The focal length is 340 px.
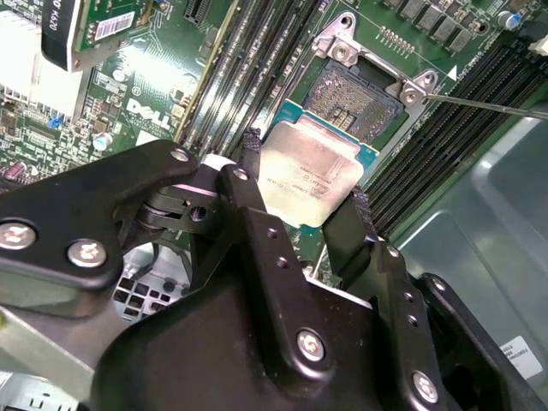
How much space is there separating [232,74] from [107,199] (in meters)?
0.130

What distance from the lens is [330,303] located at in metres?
0.086

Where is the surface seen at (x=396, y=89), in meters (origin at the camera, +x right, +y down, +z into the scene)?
(0.068, -0.063, 0.186)

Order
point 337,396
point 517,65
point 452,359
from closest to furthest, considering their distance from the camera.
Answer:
1. point 337,396
2. point 452,359
3. point 517,65

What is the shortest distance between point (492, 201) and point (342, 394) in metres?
0.177

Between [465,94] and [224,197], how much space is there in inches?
6.34

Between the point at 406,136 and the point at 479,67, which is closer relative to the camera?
the point at 479,67

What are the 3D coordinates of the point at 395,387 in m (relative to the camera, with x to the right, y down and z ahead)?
(0.024, 0.036, 0.065)

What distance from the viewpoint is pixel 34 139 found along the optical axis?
211 millimetres

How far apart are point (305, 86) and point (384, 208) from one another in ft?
0.328

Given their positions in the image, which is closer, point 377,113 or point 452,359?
point 452,359

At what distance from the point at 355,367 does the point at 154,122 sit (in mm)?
179

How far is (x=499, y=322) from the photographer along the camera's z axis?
16.1cm

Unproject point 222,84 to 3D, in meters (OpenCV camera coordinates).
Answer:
(-0.028, -0.066, 0.186)

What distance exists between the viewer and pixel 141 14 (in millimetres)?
155

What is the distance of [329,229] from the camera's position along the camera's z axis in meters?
0.152

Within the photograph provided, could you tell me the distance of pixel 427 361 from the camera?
0.074m

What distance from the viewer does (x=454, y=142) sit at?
200 mm

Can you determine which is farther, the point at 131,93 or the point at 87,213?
the point at 131,93

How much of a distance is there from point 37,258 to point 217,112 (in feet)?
0.502

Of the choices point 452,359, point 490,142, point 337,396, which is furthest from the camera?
point 490,142

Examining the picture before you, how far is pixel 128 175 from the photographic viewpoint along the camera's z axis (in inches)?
3.36

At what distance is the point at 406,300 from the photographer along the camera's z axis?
92 mm
